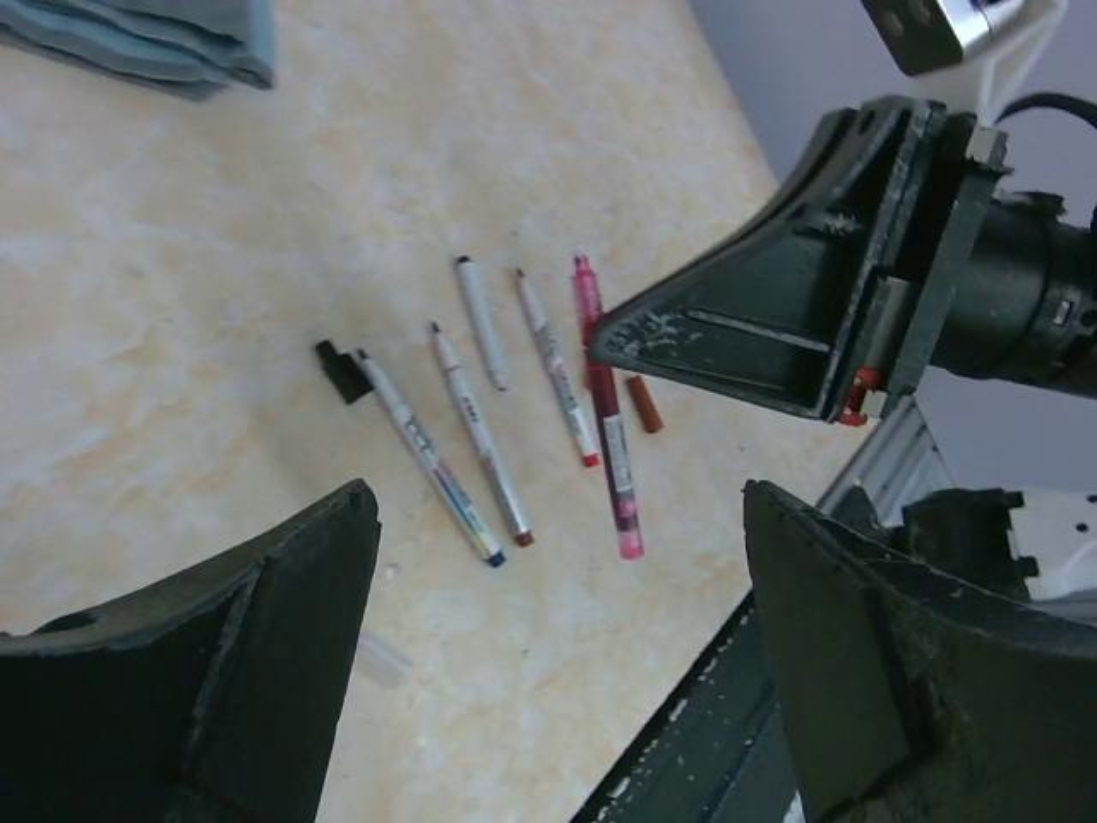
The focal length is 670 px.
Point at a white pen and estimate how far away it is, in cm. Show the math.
Position in the image: (485, 544)
Opposite edges: (356, 350), (499, 564)
Size in pixels = sqrt((499 - 356)^2 + (564 - 350)^2) = 257 px
Actual size ≈ 13.5 cm
Depth = focal length * actual size / size in pixels = 670 * 13.5 / 257 = 35.2 cm
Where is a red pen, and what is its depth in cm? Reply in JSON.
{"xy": [588, 300], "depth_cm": 23.1}
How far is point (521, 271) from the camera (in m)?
0.432
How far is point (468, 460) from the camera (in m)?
0.373
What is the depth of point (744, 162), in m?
0.683
